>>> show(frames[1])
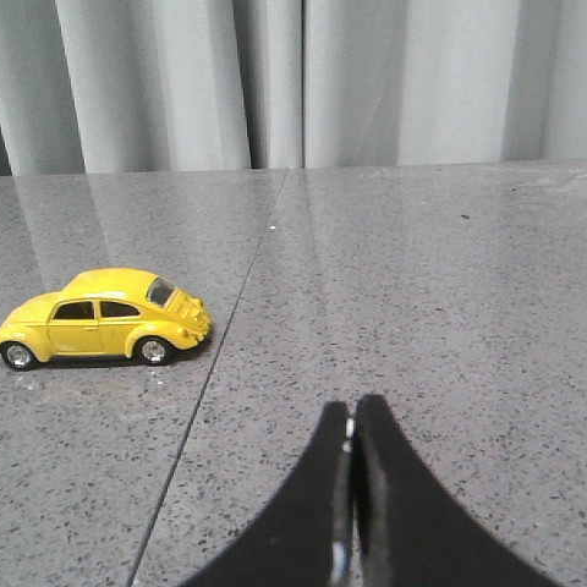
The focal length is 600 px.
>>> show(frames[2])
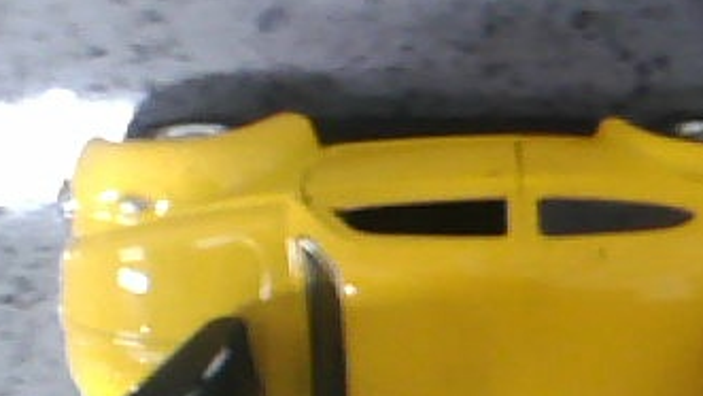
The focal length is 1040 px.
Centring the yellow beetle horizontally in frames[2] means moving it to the left.
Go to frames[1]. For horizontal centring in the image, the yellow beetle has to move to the right.
